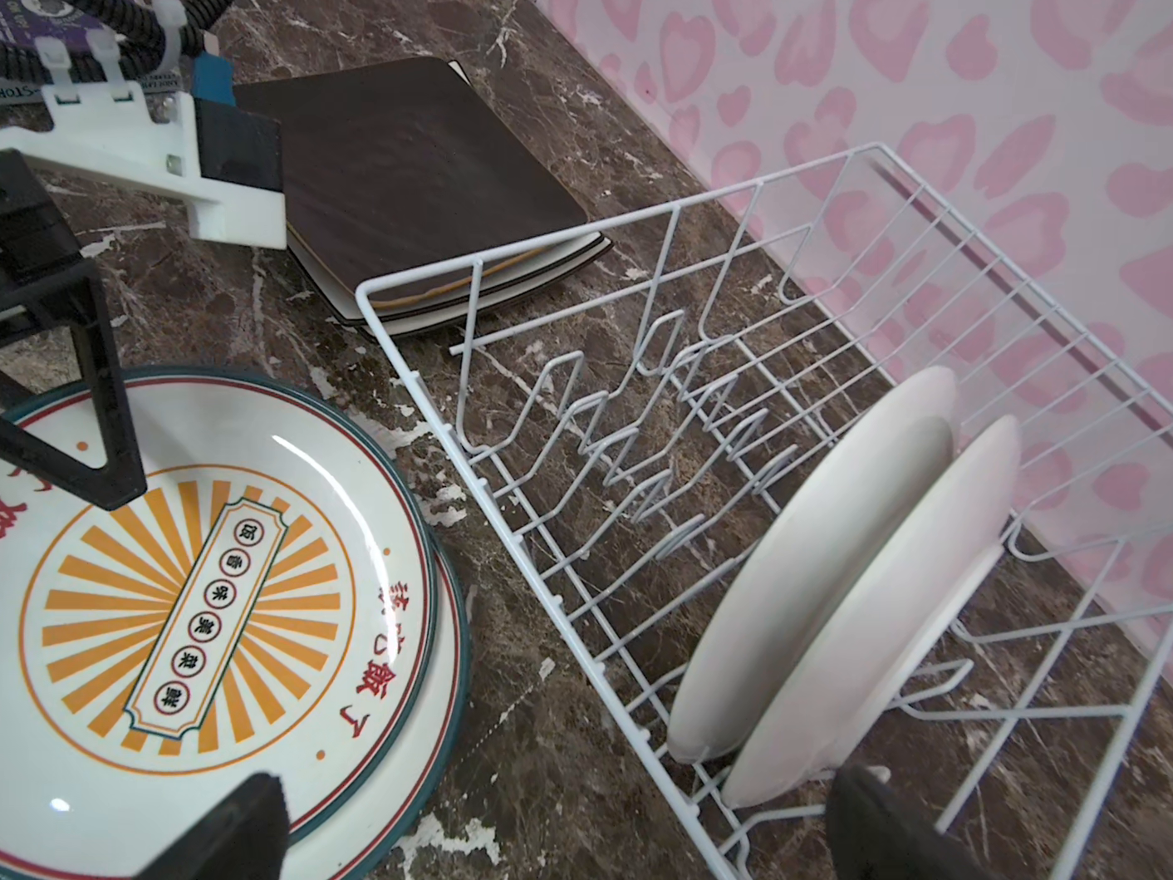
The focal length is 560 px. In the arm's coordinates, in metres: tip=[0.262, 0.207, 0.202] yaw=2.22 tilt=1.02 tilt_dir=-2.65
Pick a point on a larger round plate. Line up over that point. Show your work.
Larger round plate: pixel (91, 662)
Going straight down, the gripper lands at: (443, 825)
Error right in the image ≈ -0.153 m
Error up in the image ≈ 0.056 m
Image right, in the arm's axes = (cos(yaw), sin(yaw)) = (cos(2.22), sin(2.22)) = (-0.605, 0.797)
Image up, in the arm's axes = (-sin(yaw), cos(yaw)) = (-0.797, -0.605)
Move = error right * image right + error up * image up = -0.153 * (-0.605, 0.797) + 0.056 * (-0.797, -0.605) = (0.048, -0.156) m
New position = tip + move = (0.262, 0.207) + (0.048, -0.156) = (0.310, 0.051) m
Distance to move = sqrt(0.048^2 + (-0.156)^2) = 0.163 m
Lined up before moving (within 0.02 m)? 0.163 >= 0.02, so no
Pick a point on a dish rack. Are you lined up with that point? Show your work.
Dish rack: pixel (706, 347)
Going straight down, the gripper lands at: (443, 825)
Error right in the image ≈ 0.177 m
Error up in the image ≈ 0.305 m
Image right, in the arm's axes = (cos(yaw), sin(yaw)) = (cos(2.22), sin(2.22)) = (-0.605, 0.797)
Image up, in the arm's axes = (-sin(yaw), cos(yaw)) = (-0.797, -0.605)
Move = error right * image right + error up * image up = 0.177 * (-0.605, 0.797) + 0.305 * (-0.797, -0.605) = (-0.350, -0.043) m
New position = tip + move = (0.262, 0.207) + (-0.350, -0.043) = (-0.088, 0.164) m
Distance to move = sqrt((-0.350)^2 + (-0.043)^2) = 0.353 m
Lined up (within 0.02 m)? 0.353 >= 0.02, so no
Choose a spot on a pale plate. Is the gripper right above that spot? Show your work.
Pale plate: pixel (834, 524)
Going straight down, the gripper lands at: (443, 825)
Error right in the image ≈ 0.102 m
Error up in the image ≈ 0.075 m
Image right, in the arm's axes = (cos(yaw), sin(yaw)) = (cos(2.22), sin(2.22)) = (-0.605, 0.797)
Image up, in the arm's axes = (-sin(yaw), cos(yaw)) = (-0.797, -0.605)
Move = error right * image right + error up * image up = 0.102 * (-0.605, 0.797) + 0.075 * (-0.797, -0.605) = (-0.121, 0.036) m
New position = tip + move = (0.262, 0.207) + (-0.121, 0.036) = (0.141, 0.243) m
Distance to move = sqrt((-0.121)^2 + 0.036^2) = 0.126 m
Lined up (within 0.02 m)? 0.126 >= 0.02, so no
